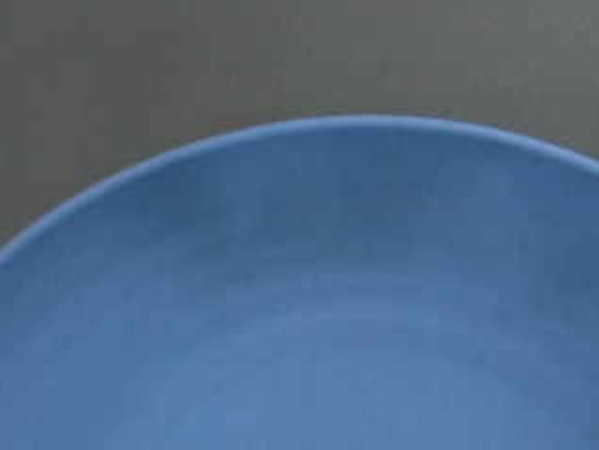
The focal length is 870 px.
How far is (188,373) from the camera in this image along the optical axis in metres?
0.198

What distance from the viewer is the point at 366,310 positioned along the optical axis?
19.7 centimetres

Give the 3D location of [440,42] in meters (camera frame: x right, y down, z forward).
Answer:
(0.034, -0.043, 0.210)

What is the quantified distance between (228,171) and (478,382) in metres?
0.072

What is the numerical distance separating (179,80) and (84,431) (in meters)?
0.085

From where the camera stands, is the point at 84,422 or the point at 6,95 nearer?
the point at 84,422

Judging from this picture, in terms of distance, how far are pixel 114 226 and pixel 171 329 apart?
0.027 metres

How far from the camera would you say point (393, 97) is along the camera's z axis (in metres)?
0.209

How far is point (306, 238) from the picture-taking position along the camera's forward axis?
0.634ft

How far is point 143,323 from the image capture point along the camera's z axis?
19.5cm

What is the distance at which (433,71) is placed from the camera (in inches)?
8.24

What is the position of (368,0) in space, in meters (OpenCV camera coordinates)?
(0.017, -0.053, 0.214)

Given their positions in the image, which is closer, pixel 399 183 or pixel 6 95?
pixel 399 183

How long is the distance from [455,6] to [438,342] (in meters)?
0.080

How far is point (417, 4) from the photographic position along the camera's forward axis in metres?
0.213

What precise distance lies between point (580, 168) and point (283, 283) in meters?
0.069

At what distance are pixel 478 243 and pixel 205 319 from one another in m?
0.063

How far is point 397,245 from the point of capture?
19.3 centimetres

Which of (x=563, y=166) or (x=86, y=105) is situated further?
(x=86, y=105)

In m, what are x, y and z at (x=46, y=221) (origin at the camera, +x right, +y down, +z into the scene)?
(-0.051, -0.001, 0.181)

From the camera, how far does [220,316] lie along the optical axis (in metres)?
0.198
